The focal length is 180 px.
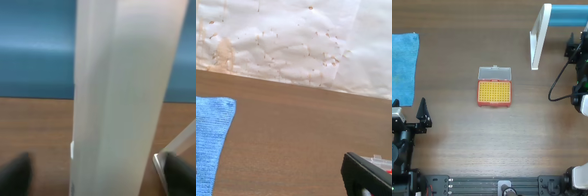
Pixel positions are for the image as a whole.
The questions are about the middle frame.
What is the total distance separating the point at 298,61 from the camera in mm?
611

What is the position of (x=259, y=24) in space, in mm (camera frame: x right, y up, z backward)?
(-110, 229, -540)

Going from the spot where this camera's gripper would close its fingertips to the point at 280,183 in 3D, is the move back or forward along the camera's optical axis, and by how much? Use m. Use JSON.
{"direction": "forward", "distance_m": 0.186}

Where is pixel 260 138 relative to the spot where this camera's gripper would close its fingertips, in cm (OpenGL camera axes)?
(-5.4, -4.7, -26.1)

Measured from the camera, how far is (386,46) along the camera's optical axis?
63.9cm

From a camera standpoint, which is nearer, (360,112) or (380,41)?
(360,112)

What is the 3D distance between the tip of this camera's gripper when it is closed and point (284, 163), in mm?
239

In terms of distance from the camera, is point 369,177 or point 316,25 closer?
point 369,177

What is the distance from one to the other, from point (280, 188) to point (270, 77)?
1.350 feet

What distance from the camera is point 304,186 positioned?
0.291 metres

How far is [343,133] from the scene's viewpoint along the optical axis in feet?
1.487

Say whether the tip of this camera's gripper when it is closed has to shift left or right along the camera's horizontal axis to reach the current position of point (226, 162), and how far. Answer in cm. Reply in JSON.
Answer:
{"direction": "left", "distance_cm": 9.8}

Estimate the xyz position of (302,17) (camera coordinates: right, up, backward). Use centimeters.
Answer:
(2.3, 24.7, -55.3)

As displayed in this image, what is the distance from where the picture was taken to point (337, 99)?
0.616m

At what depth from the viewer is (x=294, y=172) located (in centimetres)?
30.9

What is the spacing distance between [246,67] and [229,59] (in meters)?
0.064

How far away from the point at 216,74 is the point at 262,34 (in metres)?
0.202

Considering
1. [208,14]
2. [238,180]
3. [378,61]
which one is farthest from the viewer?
[378,61]

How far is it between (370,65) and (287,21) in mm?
324

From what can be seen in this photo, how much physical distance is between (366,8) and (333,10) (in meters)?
0.100

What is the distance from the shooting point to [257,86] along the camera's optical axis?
0.558 meters

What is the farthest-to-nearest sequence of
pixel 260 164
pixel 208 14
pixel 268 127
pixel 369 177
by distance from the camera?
pixel 208 14 → pixel 268 127 → pixel 260 164 → pixel 369 177

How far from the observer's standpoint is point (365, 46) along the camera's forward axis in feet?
2.053

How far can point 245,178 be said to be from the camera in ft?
0.883

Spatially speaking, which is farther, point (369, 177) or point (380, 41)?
point (380, 41)

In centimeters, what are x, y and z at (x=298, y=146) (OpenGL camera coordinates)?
(0.8, -10.0, -36.7)
